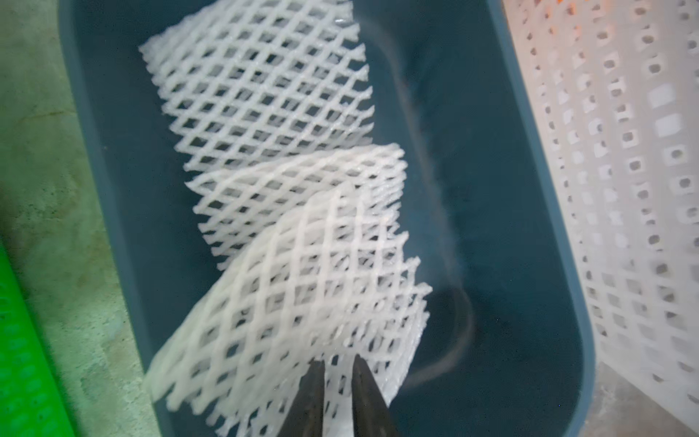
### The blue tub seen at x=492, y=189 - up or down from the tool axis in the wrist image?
up

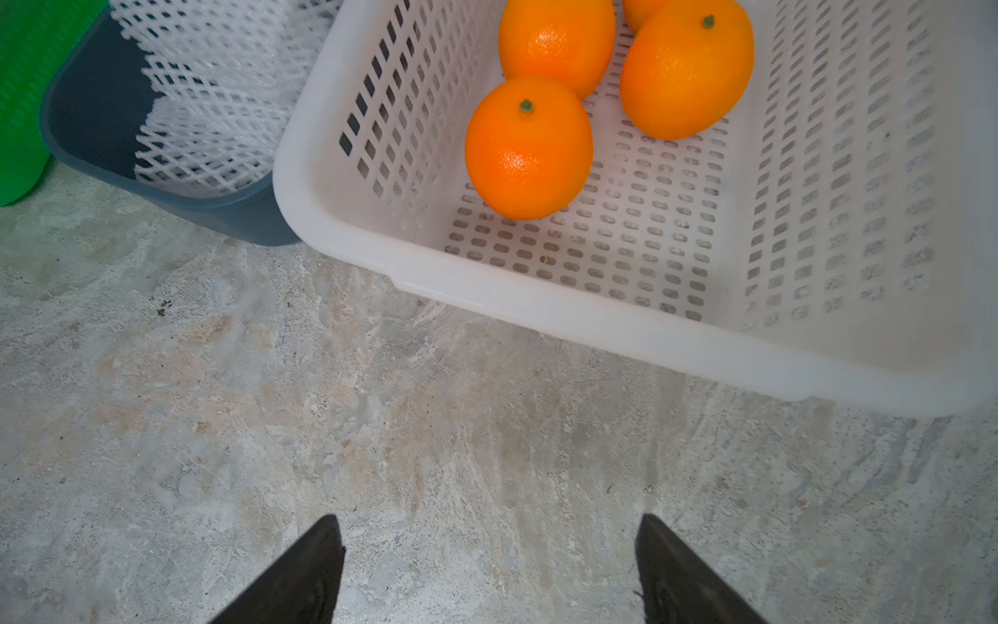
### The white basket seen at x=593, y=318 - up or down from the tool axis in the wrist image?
up

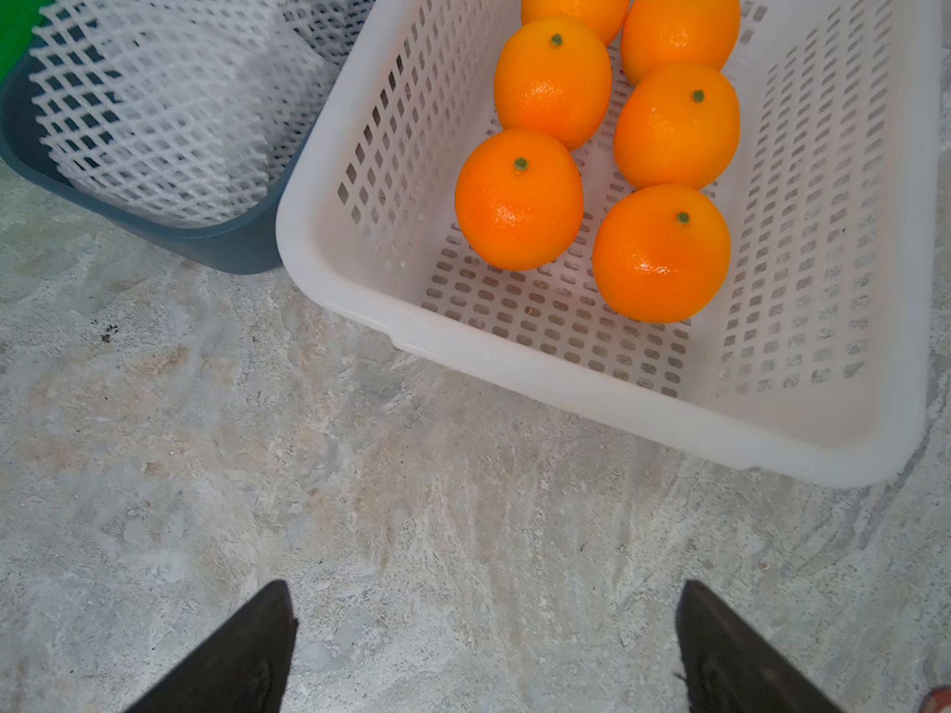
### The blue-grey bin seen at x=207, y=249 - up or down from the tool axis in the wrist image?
up

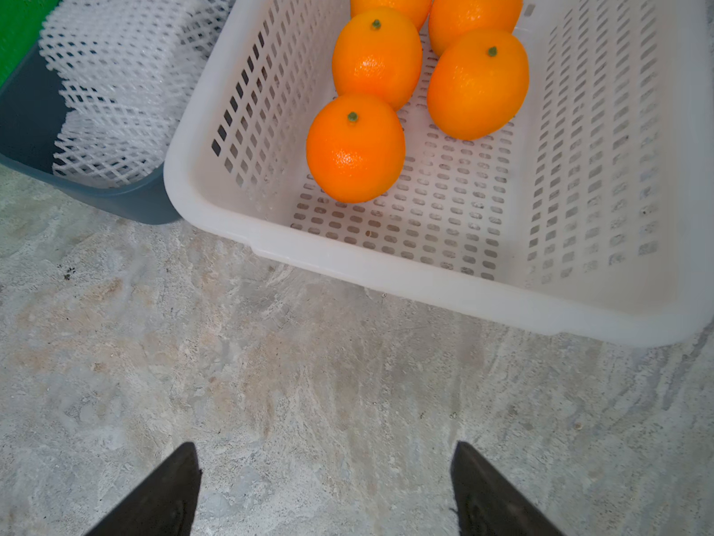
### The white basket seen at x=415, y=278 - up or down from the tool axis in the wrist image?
up

